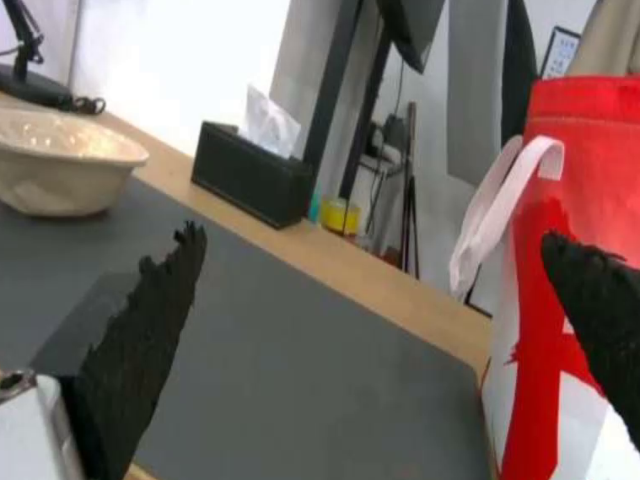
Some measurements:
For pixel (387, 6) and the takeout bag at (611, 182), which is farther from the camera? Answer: Pixel (387, 6).
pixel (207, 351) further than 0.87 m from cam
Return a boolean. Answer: False
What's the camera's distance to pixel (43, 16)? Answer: About 1.04 m.
